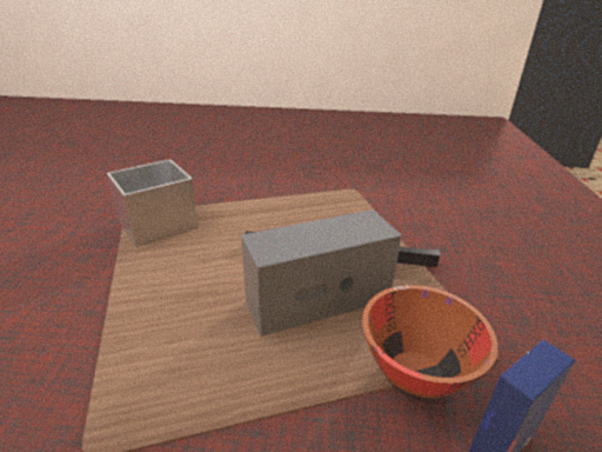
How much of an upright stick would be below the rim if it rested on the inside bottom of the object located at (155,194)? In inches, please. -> 2.6
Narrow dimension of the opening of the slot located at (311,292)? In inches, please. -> 0.6
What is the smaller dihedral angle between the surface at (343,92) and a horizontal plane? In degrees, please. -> 90
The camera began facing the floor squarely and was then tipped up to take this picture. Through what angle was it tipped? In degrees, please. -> 59
